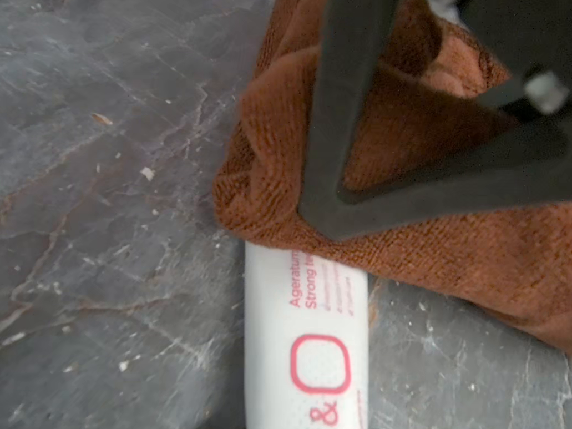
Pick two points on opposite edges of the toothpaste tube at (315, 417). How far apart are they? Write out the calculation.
Real size ~ 2.9 cm
Opposite edges: (245, 417), (368, 417)
Size in the image = 368 - 245 = 123 px
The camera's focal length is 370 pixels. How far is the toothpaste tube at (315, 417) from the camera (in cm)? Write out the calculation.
Distance from the camera = focal length * real size / size in the image = 370 * 2.9 / 123 = 8.7 cm
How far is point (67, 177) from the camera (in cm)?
11.5
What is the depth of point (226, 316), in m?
0.11
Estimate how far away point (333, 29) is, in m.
0.06
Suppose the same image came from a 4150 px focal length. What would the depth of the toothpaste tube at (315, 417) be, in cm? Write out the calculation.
Distance from the camera = focal length * real size / size in the image = 4150 * 2.9 / 123 = 97.8 cm
